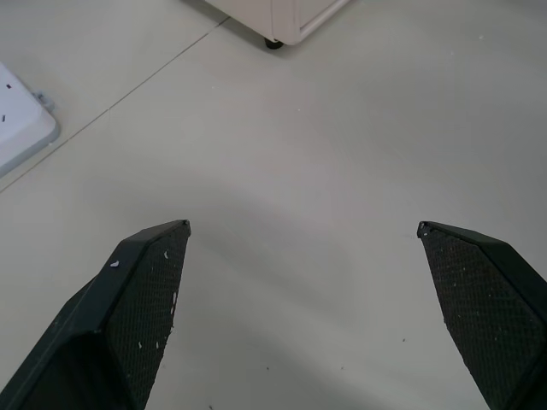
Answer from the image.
What's the distance to the spot at pixel (x=506, y=277) from the camera position (cm)? Digits only.
Answer: 6.6
Give me the range from the camera to the spot at pixel (x=272, y=37). In cm, please. Digits only.
Answer: 27.7
Could you estimate how far the spot at pixel (x=3, y=196) is from the camera (cm)? Digits only.
Answer: 25.8
Please report the distance between the lens and the spot at pixel (x=481, y=248). In cm, please. Digits only.
Answer: 7.4
Distance of the spot at pixel (x=207, y=17) from the lens (cm)? Digits only.
Answer: 32.8
Estimate the real-world distance between the spot at pixel (x=3, y=196) and the spot at pixel (x=207, y=17). In cm, please. Digits only.
Answer: 23.9
